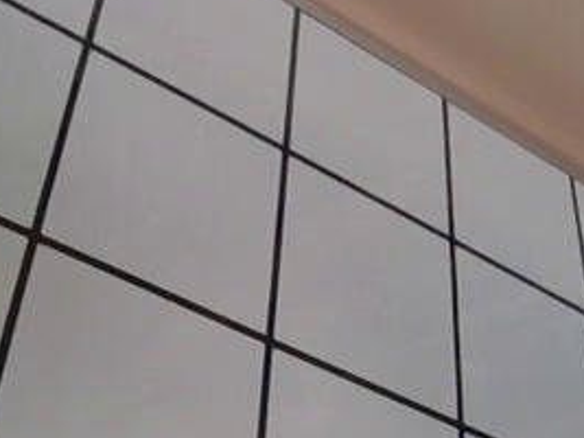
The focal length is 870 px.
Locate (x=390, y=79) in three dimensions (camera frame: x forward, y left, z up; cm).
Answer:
(47.9, -4.9, 7.1)

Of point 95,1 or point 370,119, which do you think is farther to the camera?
point 370,119

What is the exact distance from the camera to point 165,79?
0.373m

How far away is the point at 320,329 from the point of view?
355mm

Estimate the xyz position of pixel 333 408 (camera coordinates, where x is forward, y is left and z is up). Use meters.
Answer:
(0.338, -0.016, -0.073)

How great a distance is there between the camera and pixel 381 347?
372mm

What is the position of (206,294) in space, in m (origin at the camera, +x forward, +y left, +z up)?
(0.327, 0.032, -0.028)

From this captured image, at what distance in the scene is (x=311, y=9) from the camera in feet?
1.538

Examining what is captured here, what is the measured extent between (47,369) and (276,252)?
0.122 meters

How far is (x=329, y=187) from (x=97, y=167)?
0.120 metres

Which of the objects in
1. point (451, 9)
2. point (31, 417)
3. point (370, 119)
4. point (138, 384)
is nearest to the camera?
point (31, 417)

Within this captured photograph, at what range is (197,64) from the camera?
0.391m

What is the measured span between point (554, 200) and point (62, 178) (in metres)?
0.309

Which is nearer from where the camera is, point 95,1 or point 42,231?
point 42,231

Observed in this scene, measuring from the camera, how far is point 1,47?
32.5 centimetres

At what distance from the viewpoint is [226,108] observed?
0.388 metres

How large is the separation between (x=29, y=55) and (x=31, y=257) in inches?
3.54

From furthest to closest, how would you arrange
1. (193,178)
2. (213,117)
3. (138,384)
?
(213,117), (193,178), (138,384)

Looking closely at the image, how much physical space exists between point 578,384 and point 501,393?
60 millimetres

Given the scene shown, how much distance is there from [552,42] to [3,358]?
1.233 ft

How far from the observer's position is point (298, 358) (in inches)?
13.40

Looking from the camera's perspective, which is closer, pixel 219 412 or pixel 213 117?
pixel 219 412

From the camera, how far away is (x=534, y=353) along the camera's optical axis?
437 mm
